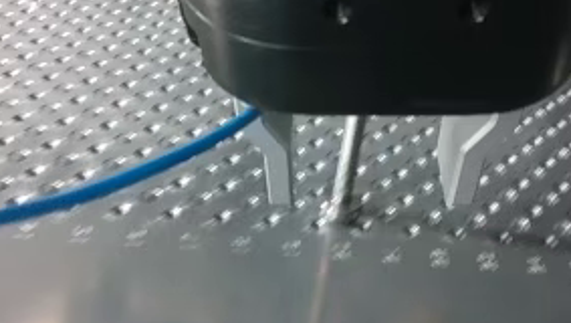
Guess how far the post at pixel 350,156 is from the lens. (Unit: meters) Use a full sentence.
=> The post at pixel 350,156 appears at a camera distance of 0.243m.
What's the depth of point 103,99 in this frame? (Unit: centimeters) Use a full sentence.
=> The distance from the camera to point 103,99 is 31.8cm.
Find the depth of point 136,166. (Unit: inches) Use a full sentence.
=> The range from the camera to point 136,166 is 10.7in.
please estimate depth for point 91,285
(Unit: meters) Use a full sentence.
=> Relative to the camera, point 91,285 sits at a depth of 0.218m.
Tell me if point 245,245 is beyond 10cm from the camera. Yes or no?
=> yes
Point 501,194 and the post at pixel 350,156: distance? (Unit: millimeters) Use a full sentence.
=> The actual distance between point 501,194 and the post at pixel 350,156 is close to 87mm.
